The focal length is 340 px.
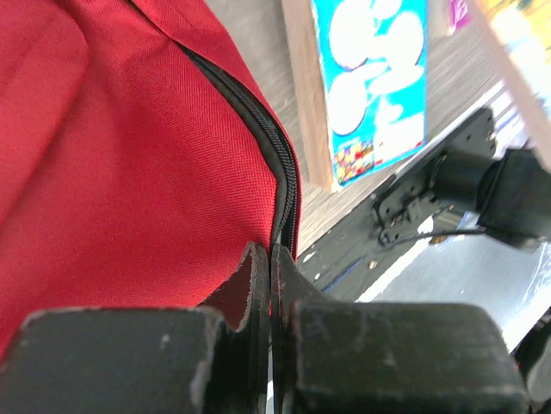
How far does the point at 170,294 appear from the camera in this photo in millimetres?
177

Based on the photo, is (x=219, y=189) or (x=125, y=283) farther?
(x=125, y=283)

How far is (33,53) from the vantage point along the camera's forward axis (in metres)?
0.182

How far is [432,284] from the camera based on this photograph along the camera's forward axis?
0.467 metres

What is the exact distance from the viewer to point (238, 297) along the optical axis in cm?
8.6

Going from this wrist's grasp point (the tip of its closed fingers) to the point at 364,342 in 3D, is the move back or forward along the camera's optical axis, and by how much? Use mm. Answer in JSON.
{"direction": "back", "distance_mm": 117}

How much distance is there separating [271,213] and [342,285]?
240 mm

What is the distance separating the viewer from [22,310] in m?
0.203

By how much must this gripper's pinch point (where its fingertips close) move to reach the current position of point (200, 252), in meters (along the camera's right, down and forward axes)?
(-0.036, 0.004, 0.026)

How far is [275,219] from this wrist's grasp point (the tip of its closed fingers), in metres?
0.017

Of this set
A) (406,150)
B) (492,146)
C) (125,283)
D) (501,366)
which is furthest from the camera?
(492,146)

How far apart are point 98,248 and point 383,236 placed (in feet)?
0.934

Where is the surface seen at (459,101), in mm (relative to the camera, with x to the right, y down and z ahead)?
(207, -121, 379)

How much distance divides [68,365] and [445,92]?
413 mm

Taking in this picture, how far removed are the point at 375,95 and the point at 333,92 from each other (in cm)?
4.9

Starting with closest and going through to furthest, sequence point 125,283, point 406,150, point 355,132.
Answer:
point 125,283, point 355,132, point 406,150

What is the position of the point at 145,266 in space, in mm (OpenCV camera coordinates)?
(-74, 32, 190)

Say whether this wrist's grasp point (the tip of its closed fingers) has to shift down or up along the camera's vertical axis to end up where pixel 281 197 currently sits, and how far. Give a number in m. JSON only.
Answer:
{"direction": "up", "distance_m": 0.023}

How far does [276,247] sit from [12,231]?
0.552 feet

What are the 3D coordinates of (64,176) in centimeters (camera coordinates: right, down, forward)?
(-12.8, -2.0, 20.2)

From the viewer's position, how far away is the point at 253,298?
0.278 ft

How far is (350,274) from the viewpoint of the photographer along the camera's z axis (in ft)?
1.224

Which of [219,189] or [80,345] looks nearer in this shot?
[80,345]

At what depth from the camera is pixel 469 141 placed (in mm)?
396

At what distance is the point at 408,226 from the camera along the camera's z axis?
1.265 feet

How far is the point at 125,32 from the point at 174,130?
0.064m

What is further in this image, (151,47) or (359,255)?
(359,255)
